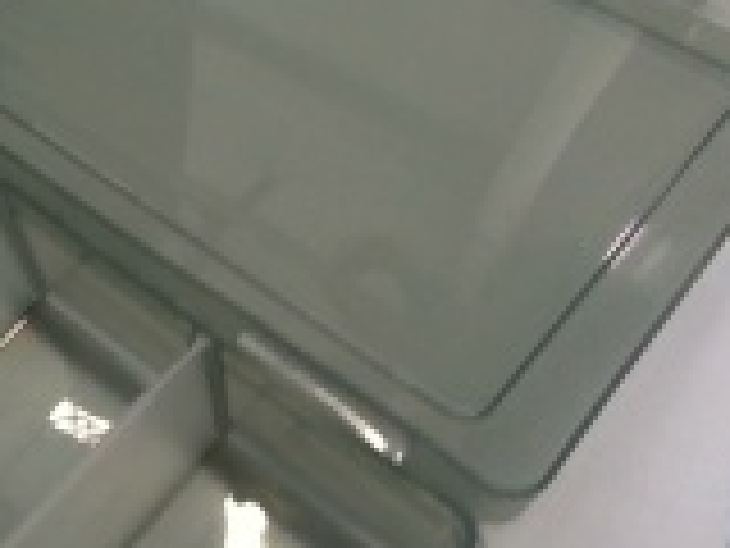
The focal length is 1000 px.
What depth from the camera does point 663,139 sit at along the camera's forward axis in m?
0.225

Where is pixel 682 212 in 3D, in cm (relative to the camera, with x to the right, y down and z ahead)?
(6.1, -1.2, 21.7)

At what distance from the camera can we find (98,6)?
0.237m

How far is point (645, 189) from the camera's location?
0.718 feet

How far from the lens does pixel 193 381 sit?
15.4 cm

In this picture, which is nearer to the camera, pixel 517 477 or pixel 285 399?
pixel 285 399

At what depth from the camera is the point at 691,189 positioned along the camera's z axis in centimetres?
21.9

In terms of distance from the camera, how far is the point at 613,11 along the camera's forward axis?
0.240 m

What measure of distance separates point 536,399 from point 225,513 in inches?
2.43

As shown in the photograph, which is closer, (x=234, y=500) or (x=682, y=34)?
(x=234, y=500)

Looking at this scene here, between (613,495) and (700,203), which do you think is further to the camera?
(700,203)

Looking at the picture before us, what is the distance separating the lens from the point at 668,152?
22.3 centimetres

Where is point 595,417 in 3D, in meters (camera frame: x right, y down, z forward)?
(0.040, 0.026, 0.188)

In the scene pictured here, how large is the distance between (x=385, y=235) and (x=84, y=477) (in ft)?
0.303

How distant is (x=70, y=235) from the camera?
0.167m

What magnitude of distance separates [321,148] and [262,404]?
0.205 feet

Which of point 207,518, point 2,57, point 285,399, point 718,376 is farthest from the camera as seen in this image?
point 2,57

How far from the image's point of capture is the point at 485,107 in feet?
0.751

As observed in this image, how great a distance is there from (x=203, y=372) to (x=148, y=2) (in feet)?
0.393

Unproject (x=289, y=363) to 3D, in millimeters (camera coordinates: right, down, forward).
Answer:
(-12, 14, 157)

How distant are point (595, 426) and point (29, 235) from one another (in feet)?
0.362

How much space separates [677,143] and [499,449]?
79mm

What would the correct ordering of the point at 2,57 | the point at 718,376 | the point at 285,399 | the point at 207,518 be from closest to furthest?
the point at 285,399 → the point at 207,518 → the point at 718,376 → the point at 2,57
